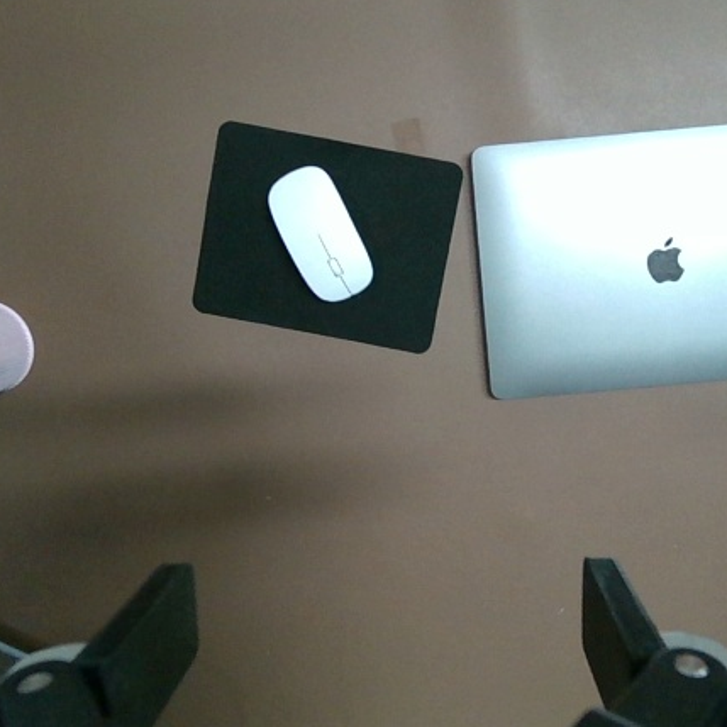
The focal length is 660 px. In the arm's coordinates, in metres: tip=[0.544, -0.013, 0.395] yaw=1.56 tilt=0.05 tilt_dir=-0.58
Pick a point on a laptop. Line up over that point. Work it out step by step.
Laptop: pixel (653, 256)
Going straight down, the gripper lands at: (433, 342)
Error right in the picture ≈ 0.182 m
Error up in the picture ≈ 0.069 m
Picture right, in the arm's axes = (cos(yaw), sin(yaw)) = (cos(1.56), sin(1.56)) = (0.011, 1.000)
Picture up, in the arm's axes = (-sin(yaw), cos(yaw)) = (-1.000, 0.011)
Move = error right × picture right + error up × picture up = 0.182 × (0.011, 1.000) + 0.069 × (-1.000, 0.011) = (-0.067, 0.183) m
Target = tip + move = (0.544, -0.013) + (-0.067, 0.183) = (0.477, 0.170) m
Length of the move = √((-0.067)² + 0.183²) = 0.195 m
Already lined up (within 0.02 m)? 0.195 ≥ 0.02, so no
